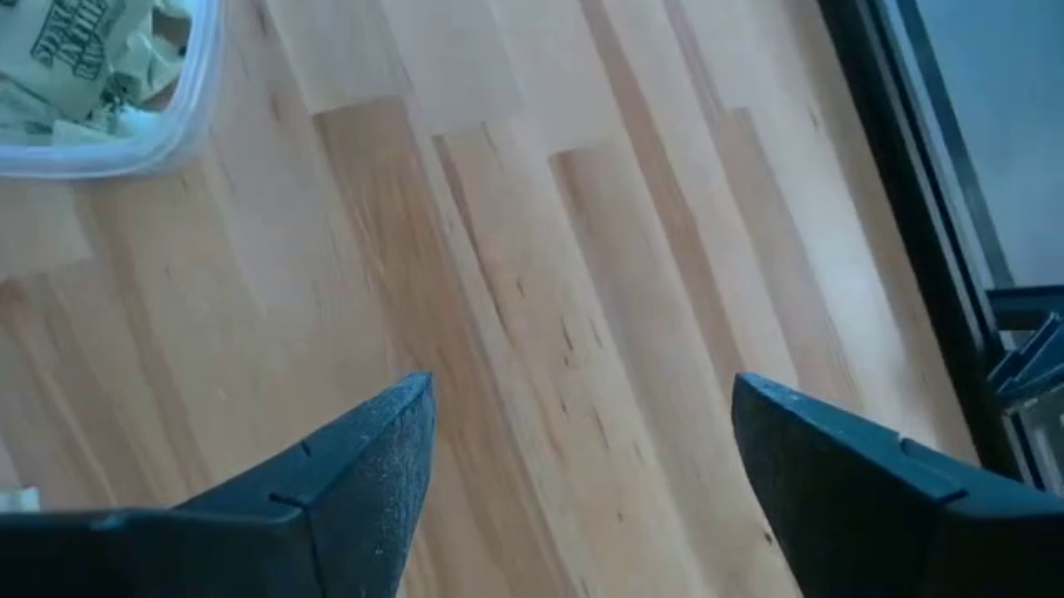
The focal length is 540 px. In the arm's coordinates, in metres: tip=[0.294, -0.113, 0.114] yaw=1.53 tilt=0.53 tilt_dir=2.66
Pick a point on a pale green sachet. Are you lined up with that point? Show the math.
Pale green sachet: at (64, 35)
Spot straight below the gripper: (492, 377)
Error right in the picture ≈ -0.148 m
Error up in the picture ≈ 0.110 m
Picture right, in the arm's axes = (cos(yaw), sin(yaw)) = (cos(1.53), sin(1.53)) = (0.041, 0.999)
Picture up, in the arm's axes = (-sin(yaw), cos(yaw)) = (-0.999, 0.041)
Move = error right × picture right + error up × picture up = -0.148 × (0.041, 0.999) + 0.110 × (-0.999, 0.041) = (-0.116, -0.143) m
New position = tip + move = (0.294, -0.113) + (-0.116, -0.143) = (0.178, -0.256) m
Length of the move = √((-0.116)² + (-0.143)²) = 0.184 m
Lined up (within 0.02 m)? 0.184 ≥ 0.02, so no
